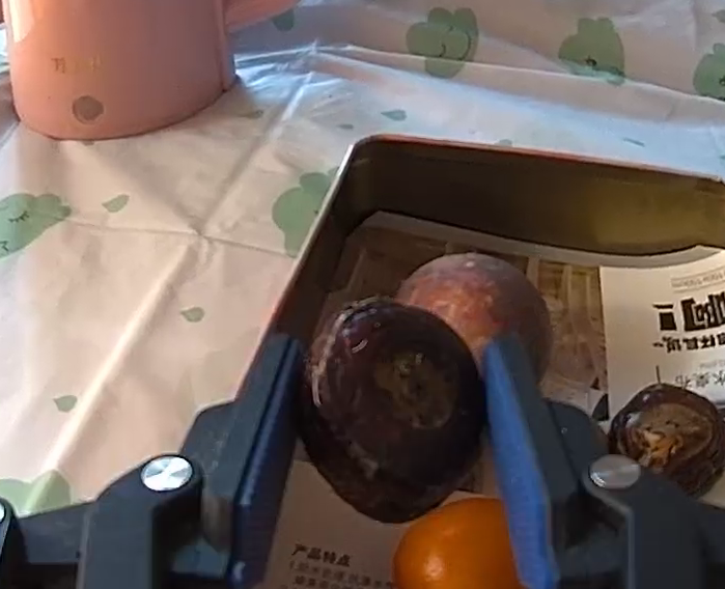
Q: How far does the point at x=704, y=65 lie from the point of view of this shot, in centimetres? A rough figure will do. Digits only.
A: 35
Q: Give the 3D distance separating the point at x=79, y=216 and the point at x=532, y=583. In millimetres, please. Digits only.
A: 254
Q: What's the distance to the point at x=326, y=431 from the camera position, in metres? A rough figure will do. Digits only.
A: 0.11
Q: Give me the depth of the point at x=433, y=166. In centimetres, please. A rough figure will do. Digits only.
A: 23
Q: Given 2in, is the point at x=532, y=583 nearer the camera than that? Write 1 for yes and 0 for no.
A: 0
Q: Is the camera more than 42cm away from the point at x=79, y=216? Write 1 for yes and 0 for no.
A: 0
